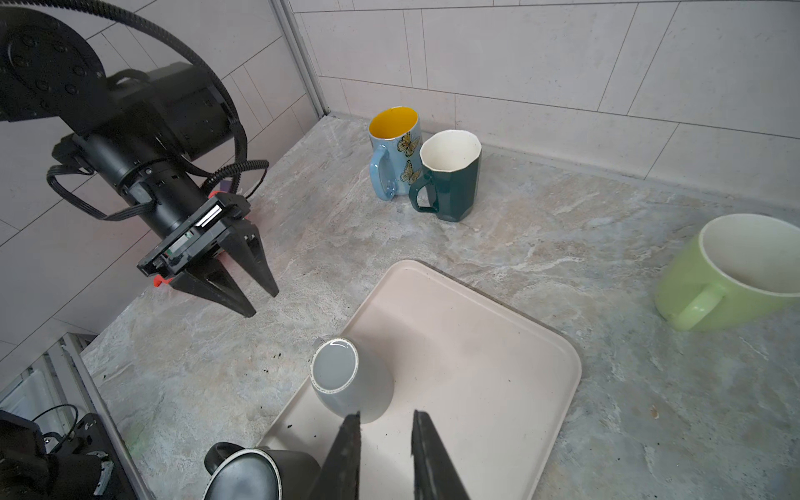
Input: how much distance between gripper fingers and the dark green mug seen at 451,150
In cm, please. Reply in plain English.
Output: approx 40.7 cm
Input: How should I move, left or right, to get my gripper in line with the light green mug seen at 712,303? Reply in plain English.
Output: Going by the photo, right.
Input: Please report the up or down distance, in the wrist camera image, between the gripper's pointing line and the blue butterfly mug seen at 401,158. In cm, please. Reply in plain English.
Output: Go 3.2 cm up.
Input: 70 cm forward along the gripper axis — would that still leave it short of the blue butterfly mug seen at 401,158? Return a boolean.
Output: False
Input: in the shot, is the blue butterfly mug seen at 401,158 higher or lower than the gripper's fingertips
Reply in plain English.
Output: The blue butterfly mug seen at 401,158 is higher in the shot.
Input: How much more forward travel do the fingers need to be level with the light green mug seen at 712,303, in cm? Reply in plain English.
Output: 14.0 cm ahead.
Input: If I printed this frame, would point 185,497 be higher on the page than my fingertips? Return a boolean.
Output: False.
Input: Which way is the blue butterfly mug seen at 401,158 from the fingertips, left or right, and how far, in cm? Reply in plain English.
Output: 3.1 cm right or so.
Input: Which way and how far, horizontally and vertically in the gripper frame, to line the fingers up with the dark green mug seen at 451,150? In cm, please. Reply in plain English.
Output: Move the gripper 10.4 cm right and 4.7 cm up.
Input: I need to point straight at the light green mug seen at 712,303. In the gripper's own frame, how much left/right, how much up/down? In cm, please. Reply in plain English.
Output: Shift 28.5 cm right and 4.5 cm down.
